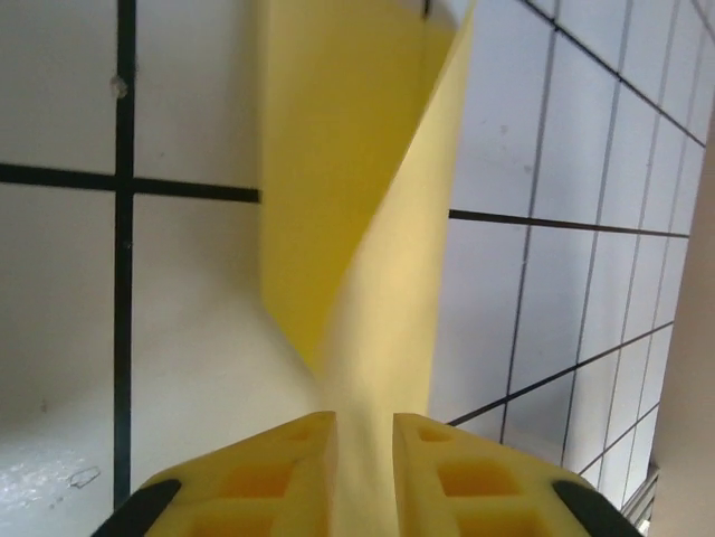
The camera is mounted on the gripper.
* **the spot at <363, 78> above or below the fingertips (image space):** Above.
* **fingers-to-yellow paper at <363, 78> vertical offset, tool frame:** Up by 6.4 cm.
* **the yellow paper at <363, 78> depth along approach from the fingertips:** 8.8 cm.
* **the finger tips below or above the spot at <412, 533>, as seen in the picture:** Above.
